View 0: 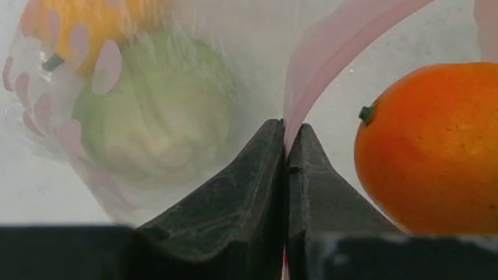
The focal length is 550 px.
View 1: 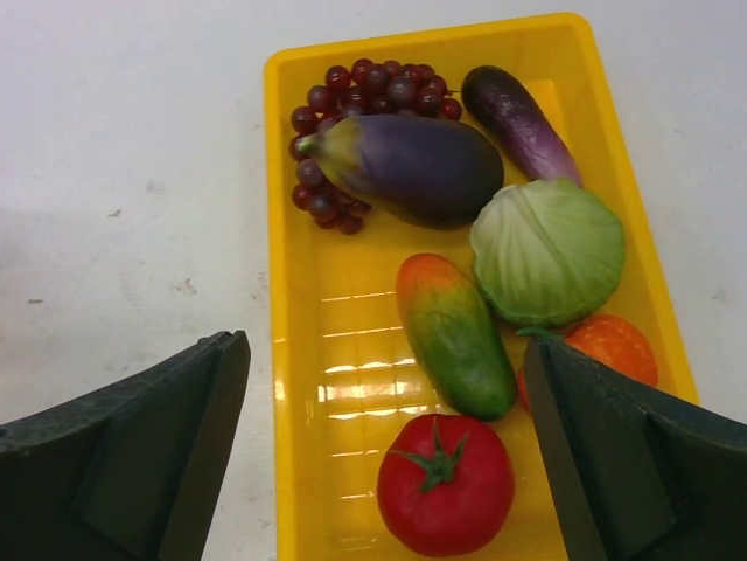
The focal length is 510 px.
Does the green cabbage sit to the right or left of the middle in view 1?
right
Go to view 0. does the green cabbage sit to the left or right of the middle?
left
